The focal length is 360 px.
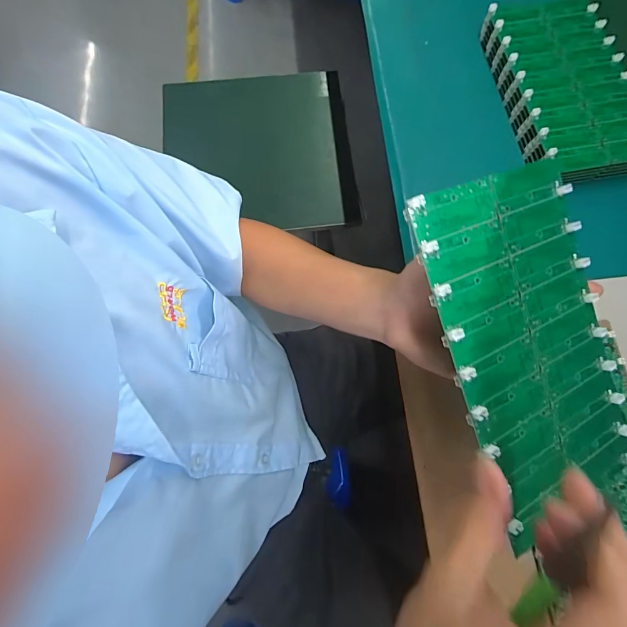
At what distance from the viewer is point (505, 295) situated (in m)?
0.238

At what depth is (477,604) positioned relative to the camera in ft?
0.505

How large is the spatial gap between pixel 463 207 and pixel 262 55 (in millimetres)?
1993

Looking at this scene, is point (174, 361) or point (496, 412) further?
point (174, 361)

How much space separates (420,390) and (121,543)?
0.276 m

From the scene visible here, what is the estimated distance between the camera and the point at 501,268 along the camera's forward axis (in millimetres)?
236

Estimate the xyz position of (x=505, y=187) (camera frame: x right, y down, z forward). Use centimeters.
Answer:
(13.2, -8.6, 23.6)

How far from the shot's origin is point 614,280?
14.87 inches

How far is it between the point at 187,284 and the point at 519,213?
264mm

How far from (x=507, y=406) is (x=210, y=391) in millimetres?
241

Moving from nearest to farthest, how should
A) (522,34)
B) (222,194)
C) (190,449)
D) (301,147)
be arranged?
(190,449) → (222,194) → (522,34) → (301,147)

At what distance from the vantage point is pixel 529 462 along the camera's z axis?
244mm

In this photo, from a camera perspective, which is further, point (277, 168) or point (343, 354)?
point (277, 168)

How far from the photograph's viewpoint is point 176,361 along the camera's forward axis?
288mm

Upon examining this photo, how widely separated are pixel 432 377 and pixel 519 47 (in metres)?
0.427

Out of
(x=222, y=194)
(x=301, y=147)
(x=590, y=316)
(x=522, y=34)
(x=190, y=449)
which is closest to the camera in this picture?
(x=590, y=316)

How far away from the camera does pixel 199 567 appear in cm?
32.7

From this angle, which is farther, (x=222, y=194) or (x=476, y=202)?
(x=222, y=194)

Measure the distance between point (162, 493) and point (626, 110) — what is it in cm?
62.9

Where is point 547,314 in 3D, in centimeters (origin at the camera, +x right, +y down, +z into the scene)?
(17.0, 0.0, 25.1)

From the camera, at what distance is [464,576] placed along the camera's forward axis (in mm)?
164

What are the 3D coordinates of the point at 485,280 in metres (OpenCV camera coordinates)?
(0.115, -0.022, 0.232)

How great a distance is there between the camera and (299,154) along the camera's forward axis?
0.765 meters
